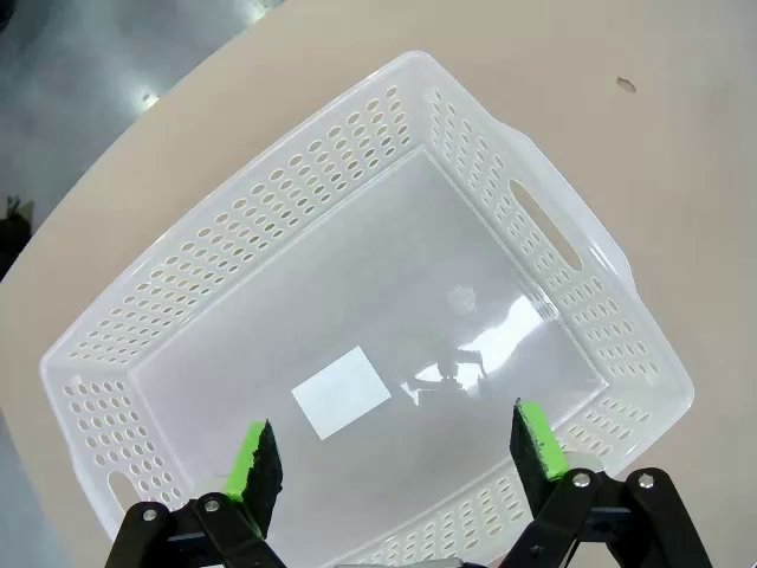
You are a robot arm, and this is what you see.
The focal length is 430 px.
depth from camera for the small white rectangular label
9.6 inches
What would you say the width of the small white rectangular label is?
1.4 inches
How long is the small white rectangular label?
2.0 inches
